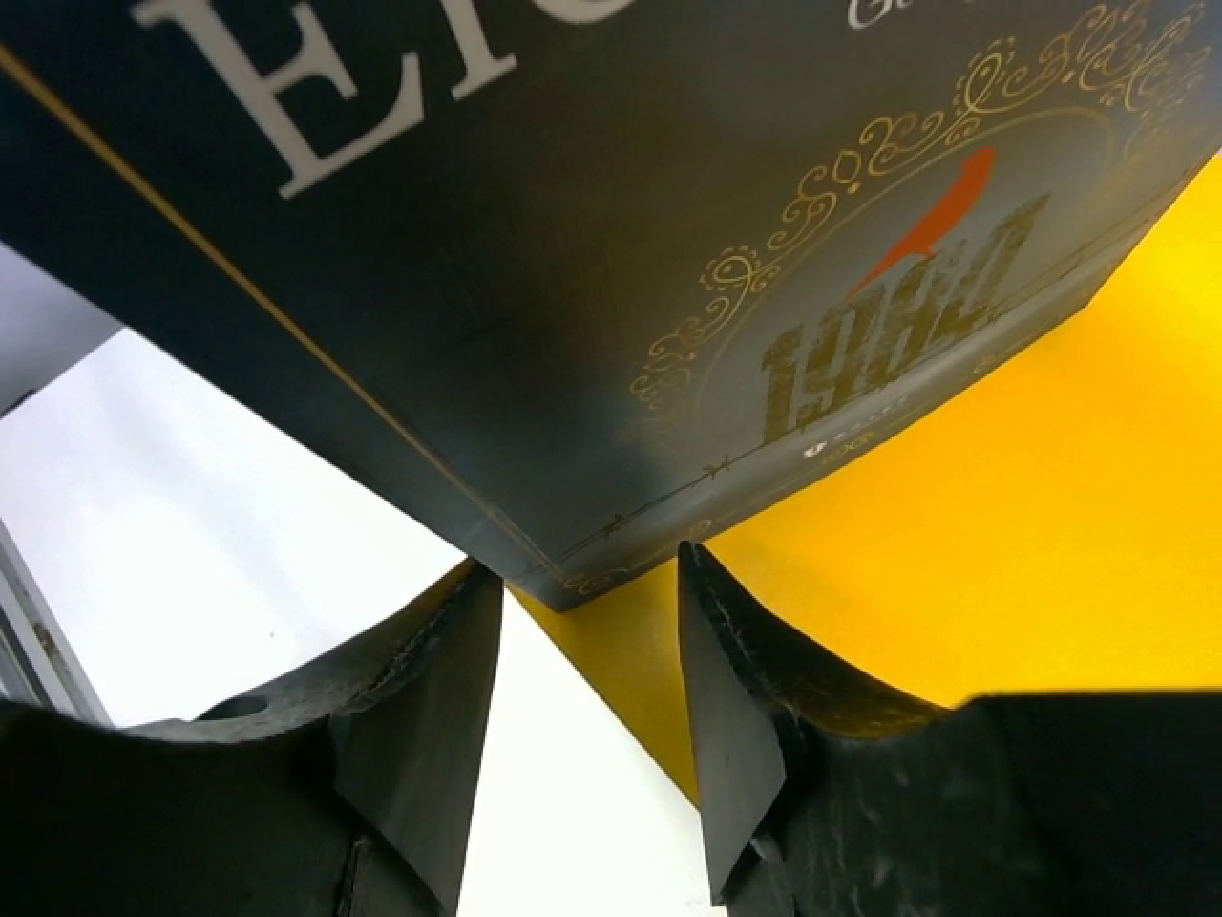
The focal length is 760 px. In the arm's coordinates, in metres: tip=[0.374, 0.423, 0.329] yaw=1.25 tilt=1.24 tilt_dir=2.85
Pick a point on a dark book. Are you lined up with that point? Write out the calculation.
Dark book: pixel (587, 272)
Going straight down, the gripper lands at: (588, 561)
Error right in the picture ≈ 0.009 m
Error up in the picture ≈ 0.006 m
Picture right, in the arm's axes = (cos(yaw), sin(yaw)) = (cos(1.25), sin(1.25)) = (0.315, 0.949)
Picture up, in the arm's axes = (-sin(yaw), cos(yaw)) = (-0.949, 0.315)
Move = error right · picture right + error up · picture up = 0.009 · (0.315, 0.949) + 0.006 · (-0.949, 0.315) = (-0.003, 0.010) m
New position = tip + move = (0.374, 0.423) + (-0.003, 0.010) = (0.371, 0.433) m
Distance to move = √((-0.003)² + 0.010²) = 0.010 m
Lined up (within 0.02 m)? 0.010 < 0.02, so yes
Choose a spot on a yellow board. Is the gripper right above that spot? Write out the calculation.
Yellow board: pixel (1028, 543)
Going straight down, the gripper lands at: (588, 561)
Error right in the picture ≈ 0.096 m
Error up in the picture ≈ 0.008 m
Picture right, in the arm's axes = (cos(yaw), sin(yaw)) = (cos(1.25), sin(1.25)) = (0.315, 0.949)
Picture up, in the arm's axes = (-sin(yaw), cos(yaw)) = (-0.949, 0.315)
Move = error right · picture right + error up · picture up = 0.096 · (0.315, 0.949) + 0.008 · (-0.949, 0.315) = (0.023, 0.094) m
New position = tip + move = (0.374, 0.423) + (0.023, 0.094) = (0.397, 0.517) m
Distance to move = √(0.023² + 0.094²) = 0.097 m
Lined up (within 0.02 m)? 0.097 ≥ 0.02, so no
